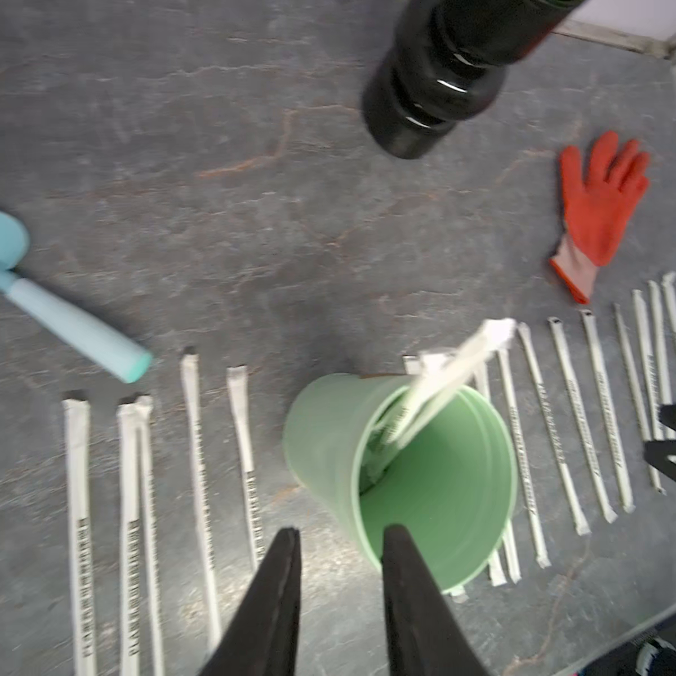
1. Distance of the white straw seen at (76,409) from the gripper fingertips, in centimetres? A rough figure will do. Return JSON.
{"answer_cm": 27}
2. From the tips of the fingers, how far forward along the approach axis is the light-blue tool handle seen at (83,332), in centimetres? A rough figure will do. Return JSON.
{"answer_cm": 17}
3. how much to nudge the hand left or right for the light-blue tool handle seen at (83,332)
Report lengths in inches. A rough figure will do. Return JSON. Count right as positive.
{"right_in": -7}
